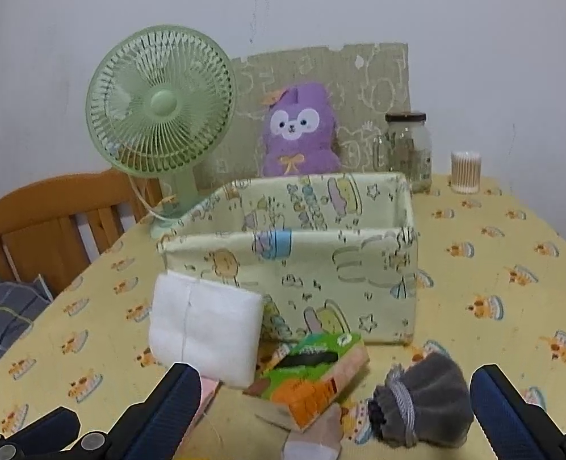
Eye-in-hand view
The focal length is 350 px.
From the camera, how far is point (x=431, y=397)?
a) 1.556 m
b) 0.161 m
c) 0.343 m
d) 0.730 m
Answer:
b
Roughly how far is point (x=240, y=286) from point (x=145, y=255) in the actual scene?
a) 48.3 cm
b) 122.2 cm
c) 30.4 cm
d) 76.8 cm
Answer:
c
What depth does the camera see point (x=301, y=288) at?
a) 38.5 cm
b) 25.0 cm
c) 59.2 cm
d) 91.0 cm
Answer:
b
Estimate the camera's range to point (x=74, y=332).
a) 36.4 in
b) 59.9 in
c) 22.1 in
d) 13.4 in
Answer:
d
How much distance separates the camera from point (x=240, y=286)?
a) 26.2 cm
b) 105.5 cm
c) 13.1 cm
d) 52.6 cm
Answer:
a
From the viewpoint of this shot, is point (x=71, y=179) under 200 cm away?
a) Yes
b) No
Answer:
a
